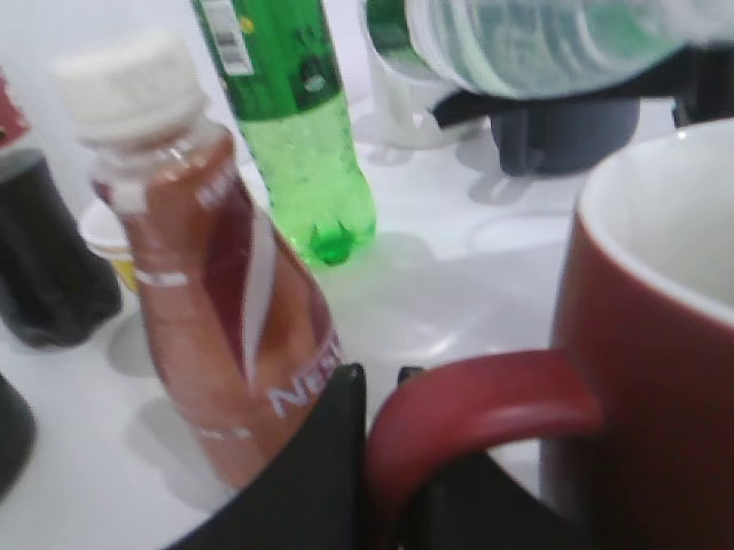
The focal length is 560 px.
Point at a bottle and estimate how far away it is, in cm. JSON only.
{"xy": [243, 343], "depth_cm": 14.9}
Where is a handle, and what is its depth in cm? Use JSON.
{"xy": [465, 407], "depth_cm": 7.4}
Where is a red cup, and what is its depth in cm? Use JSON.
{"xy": [627, 401], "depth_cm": 7.2}
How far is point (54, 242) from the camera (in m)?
0.291
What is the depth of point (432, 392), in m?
0.077
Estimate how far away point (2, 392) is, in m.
0.243
